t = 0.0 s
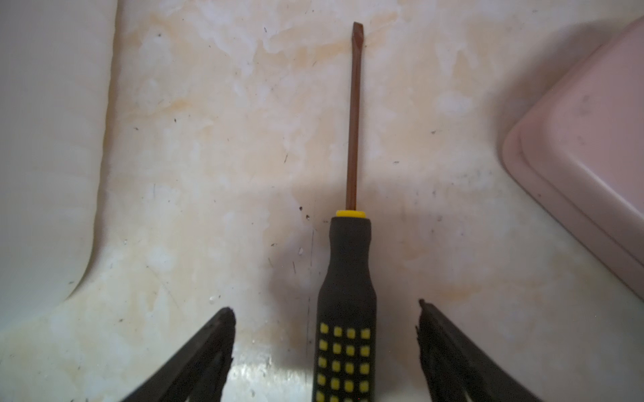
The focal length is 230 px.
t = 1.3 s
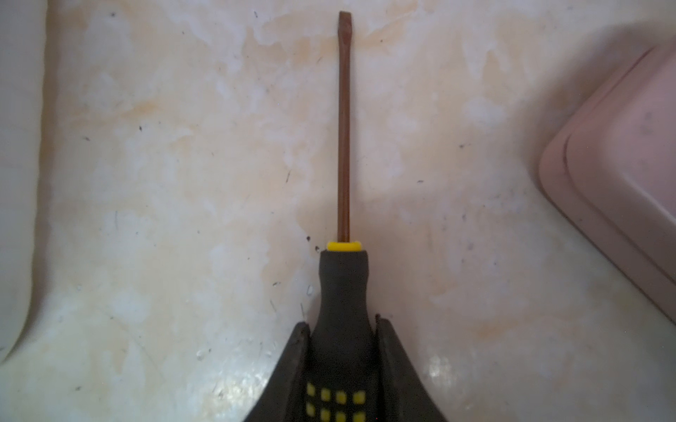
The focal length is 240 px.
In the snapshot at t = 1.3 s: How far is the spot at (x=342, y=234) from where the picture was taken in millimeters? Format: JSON {"estimate_mm": 98}
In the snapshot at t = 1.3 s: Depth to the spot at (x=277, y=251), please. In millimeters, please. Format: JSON {"estimate_mm": 104}
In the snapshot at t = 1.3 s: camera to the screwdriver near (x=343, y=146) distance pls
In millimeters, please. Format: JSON {"estimate_mm": 101}
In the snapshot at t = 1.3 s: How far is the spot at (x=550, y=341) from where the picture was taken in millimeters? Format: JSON {"estimate_mm": 93}
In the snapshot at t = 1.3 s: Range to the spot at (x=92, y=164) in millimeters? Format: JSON {"estimate_mm": 111}
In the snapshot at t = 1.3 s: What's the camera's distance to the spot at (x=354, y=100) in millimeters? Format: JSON {"estimate_mm": 109}
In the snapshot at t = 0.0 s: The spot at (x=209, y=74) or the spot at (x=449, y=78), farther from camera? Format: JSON {"estimate": "spot at (x=209, y=74)"}
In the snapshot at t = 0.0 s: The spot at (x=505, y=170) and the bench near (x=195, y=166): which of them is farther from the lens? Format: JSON {"estimate": "bench near (x=195, y=166)"}
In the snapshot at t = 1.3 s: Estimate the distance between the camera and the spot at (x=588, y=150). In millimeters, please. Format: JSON {"estimate_mm": 73}
